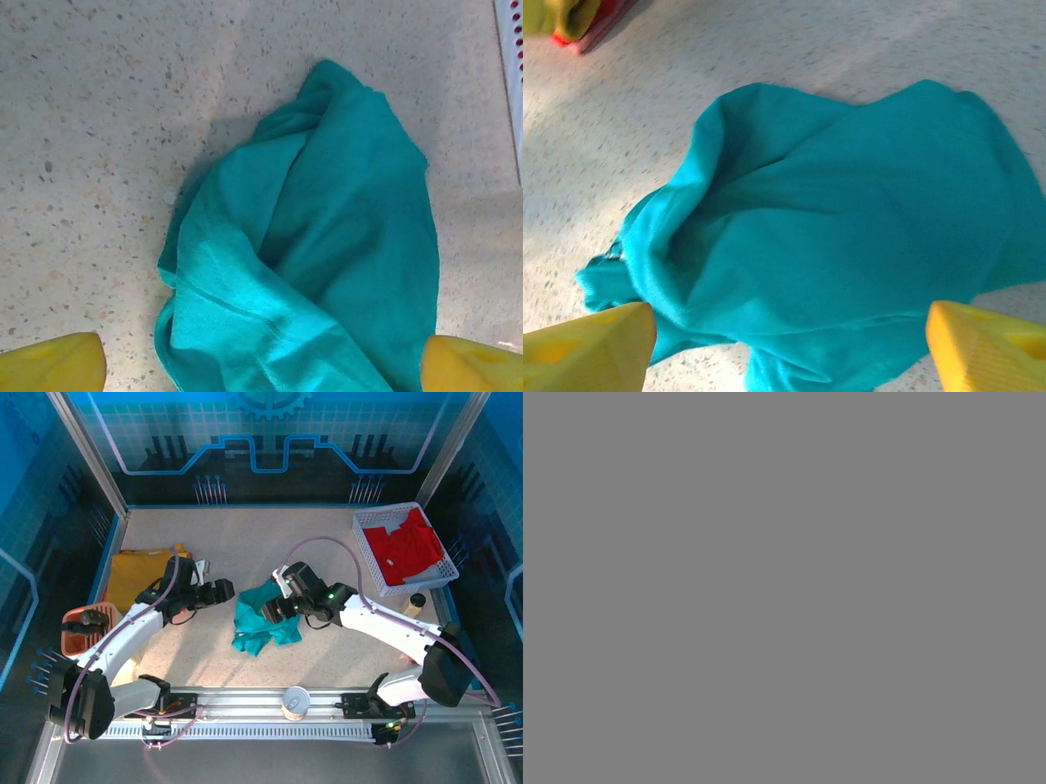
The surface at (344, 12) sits 0.326 m from the camera.
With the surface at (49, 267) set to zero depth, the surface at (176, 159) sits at 0.044 m.
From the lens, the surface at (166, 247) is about 0.216 m away.
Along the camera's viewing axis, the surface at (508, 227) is 0.475 m out.
